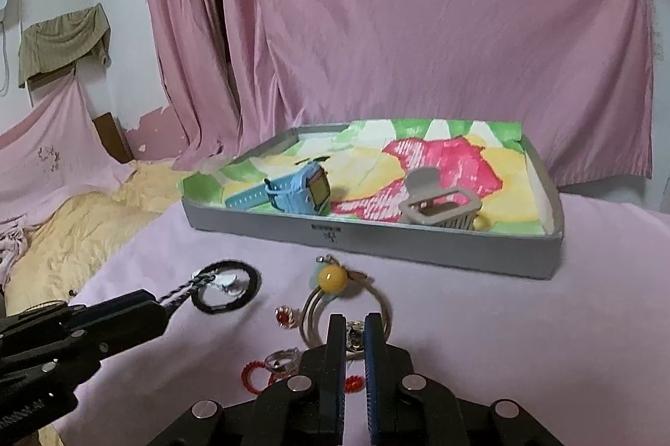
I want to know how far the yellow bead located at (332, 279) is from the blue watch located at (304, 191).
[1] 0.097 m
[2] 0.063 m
1
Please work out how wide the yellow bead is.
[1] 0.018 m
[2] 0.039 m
1
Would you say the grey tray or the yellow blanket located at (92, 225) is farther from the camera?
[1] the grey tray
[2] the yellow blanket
2
